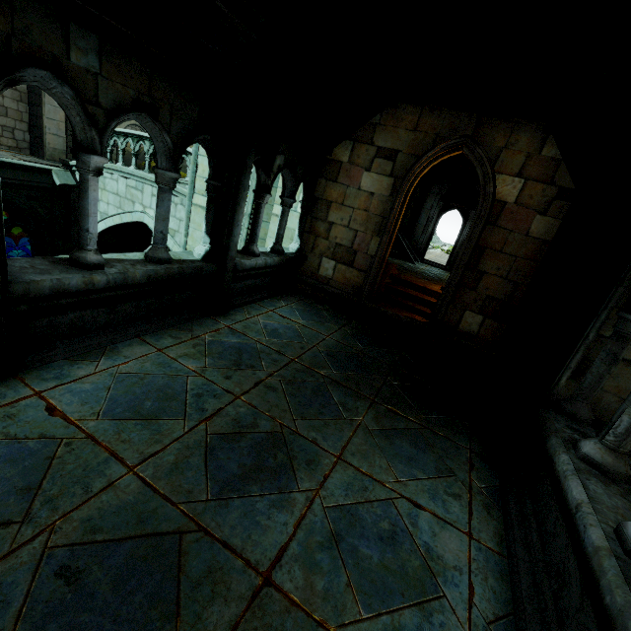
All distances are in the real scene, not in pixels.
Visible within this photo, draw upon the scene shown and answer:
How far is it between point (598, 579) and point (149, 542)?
2.84 meters

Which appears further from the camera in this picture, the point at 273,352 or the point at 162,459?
the point at 273,352

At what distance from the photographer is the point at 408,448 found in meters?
3.82

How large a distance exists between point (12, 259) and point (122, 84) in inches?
86.9

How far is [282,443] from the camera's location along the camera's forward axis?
3.34 m

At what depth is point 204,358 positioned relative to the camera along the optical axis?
4387 mm

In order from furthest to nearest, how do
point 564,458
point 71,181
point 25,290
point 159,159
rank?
point 71,181
point 159,159
point 25,290
point 564,458

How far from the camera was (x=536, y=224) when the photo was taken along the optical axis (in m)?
6.14

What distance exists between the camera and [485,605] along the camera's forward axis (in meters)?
2.39

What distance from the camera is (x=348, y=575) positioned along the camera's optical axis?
91.7 inches

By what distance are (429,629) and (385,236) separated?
6571mm

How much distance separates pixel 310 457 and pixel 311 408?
0.80 meters

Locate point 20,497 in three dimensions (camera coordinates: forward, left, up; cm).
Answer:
(222, 207, -128)

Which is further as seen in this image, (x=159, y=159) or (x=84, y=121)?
(x=159, y=159)

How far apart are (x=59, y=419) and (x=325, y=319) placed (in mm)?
4952

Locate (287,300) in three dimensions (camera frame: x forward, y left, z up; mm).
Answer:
(7543, 672, 365)

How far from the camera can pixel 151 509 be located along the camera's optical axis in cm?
238

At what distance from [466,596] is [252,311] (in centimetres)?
516

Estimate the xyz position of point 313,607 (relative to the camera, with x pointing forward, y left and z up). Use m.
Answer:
(2.09, 0.02, -1.93)

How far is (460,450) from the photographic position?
4055 mm

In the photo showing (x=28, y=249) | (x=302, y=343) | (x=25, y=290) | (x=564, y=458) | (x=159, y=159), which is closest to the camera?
(x=564, y=458)

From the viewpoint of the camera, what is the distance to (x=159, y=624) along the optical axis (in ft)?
5.96

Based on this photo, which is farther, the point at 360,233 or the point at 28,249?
the point at 28,249
